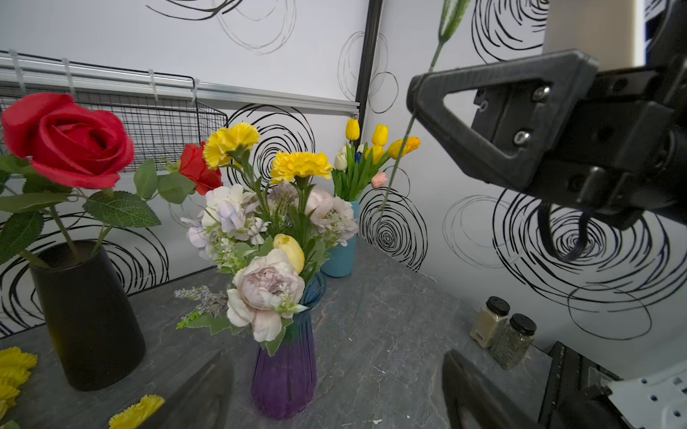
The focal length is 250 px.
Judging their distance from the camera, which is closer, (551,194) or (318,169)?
(551,194)

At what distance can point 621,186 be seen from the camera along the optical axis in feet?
0.382

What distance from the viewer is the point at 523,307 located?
0.641 metres

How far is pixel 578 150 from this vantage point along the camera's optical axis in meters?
0.128

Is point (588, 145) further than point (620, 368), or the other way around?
point (620, 368)

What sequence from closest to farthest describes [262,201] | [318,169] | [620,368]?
[318,169], [262,201], [620,368]

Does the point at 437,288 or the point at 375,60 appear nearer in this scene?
the point at 437,288

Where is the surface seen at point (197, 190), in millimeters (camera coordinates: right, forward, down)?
(-209, 350, -32)

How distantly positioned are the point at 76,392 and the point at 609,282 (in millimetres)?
989

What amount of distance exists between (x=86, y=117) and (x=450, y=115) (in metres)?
0.235

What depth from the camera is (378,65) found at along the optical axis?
0.817 metres

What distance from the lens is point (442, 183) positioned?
73.2cm

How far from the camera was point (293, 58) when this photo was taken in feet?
2.167

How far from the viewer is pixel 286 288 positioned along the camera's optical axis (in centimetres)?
20.0

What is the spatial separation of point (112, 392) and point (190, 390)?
0.493 m

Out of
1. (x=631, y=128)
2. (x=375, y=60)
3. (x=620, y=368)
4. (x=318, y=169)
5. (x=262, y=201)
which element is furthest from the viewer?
(x=375, y=60)

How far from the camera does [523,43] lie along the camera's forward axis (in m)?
0.548

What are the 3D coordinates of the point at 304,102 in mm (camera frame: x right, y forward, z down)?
(-112, 702, -297)

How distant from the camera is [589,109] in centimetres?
12.7

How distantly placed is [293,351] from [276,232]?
0.160 metres

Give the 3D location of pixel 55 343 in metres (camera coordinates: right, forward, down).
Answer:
(-0.406, 0.336, 0.170)

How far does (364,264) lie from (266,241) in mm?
557

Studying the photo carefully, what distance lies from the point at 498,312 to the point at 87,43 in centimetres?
88.6
